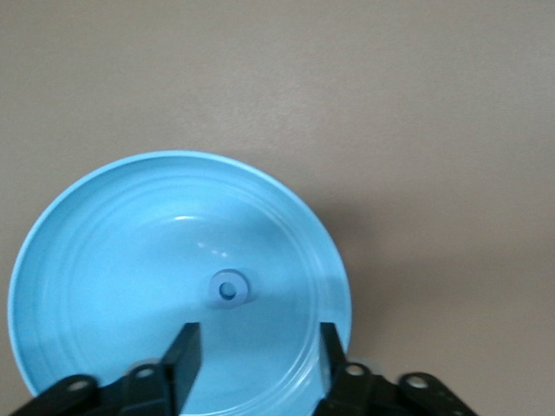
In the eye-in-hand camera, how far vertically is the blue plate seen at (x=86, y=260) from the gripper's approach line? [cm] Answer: up by 2.9 cm
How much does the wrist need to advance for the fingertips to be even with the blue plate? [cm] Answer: 4.0 cm
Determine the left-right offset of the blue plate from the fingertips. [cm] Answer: left by 10.7 cm
